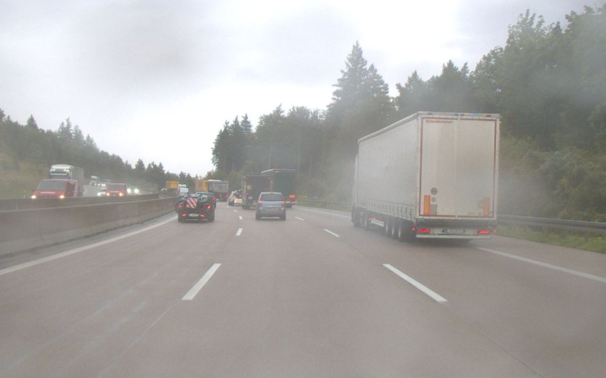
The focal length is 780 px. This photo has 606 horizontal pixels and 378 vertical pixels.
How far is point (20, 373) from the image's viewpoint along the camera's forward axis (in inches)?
264

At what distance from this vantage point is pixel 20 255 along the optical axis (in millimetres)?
19273

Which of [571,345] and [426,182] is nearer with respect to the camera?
[571,345]

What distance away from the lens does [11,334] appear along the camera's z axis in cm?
864

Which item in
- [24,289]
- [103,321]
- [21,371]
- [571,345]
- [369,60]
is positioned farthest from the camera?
[369,60]

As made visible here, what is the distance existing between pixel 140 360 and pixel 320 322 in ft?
9.01

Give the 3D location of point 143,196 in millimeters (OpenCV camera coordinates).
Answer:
(-7789, 381, 38321)

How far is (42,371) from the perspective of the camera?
22.6 feet

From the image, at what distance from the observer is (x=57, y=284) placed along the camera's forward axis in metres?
13.4

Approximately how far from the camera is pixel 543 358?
7.41 metres

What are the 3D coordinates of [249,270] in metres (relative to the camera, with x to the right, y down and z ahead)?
(-1.09, 1.59, 15.84)

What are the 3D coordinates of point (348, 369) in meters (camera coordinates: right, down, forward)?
(0.40, 1.53, 6.91)

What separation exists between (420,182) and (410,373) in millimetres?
16486

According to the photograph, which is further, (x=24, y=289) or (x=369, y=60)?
(x=369, y=60)

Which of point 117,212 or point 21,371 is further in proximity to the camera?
point 117,212

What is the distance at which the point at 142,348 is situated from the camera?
7.85 meters

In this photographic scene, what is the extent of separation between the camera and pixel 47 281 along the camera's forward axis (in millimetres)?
14027

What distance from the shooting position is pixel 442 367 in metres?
6.96

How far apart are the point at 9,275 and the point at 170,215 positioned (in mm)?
23558

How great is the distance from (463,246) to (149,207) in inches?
779

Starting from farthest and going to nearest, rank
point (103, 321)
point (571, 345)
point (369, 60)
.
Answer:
1. point (369, 60)
2. point (103, 321)
3. point (571, 345)

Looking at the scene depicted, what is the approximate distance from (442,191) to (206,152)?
1846cm

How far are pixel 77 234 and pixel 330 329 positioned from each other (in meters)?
18.1
